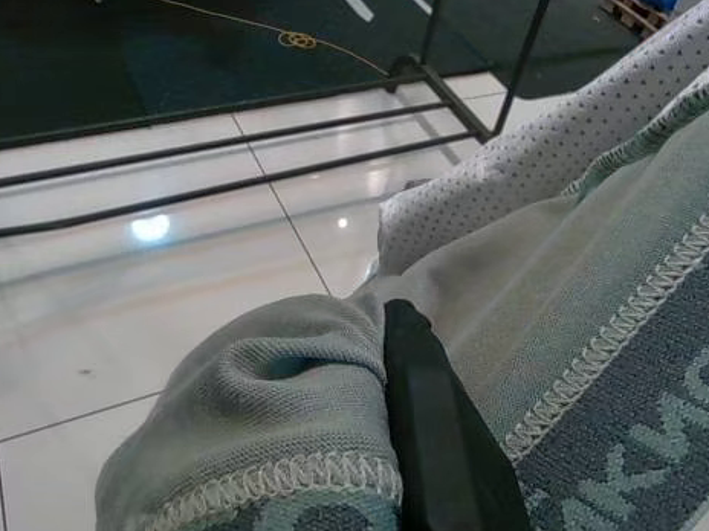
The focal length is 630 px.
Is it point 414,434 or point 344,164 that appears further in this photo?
point 344,164

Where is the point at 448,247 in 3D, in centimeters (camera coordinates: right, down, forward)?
(2.7, -0.5, 17.7)

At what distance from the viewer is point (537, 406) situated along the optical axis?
0.089 metres

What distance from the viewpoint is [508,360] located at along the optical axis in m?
0.097

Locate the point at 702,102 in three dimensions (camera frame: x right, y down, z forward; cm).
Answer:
(7.2, -3.4, 12.9)

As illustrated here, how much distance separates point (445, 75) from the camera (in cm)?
154.1

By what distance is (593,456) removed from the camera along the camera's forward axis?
0.083m

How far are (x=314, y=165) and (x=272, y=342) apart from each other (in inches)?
45.14

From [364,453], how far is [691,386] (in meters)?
0.047

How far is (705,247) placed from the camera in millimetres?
98

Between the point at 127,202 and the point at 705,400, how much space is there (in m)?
1.124

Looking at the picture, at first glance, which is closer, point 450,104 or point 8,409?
point 8,409

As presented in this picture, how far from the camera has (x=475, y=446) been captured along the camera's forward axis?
7.0 centimetres

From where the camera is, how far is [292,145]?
1.271 meters

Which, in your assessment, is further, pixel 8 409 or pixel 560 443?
pixel 8 409

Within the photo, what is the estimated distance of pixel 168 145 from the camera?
121.2 centimetres

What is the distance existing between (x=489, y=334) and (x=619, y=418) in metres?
0.031

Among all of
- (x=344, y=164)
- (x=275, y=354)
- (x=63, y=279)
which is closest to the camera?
(x=275, y=354)

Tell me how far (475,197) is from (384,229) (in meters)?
0.036

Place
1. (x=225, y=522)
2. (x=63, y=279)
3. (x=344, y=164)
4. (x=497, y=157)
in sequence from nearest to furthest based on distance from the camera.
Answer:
(x=225, y=522) < (x=497, y=157) < (x=63, y=279) < (x=344, y=164)

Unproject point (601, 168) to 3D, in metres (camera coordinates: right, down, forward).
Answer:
(0.064, -0.025, 0.161)

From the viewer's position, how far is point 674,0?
1.762 meters

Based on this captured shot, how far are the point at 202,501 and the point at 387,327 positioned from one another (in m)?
0.040
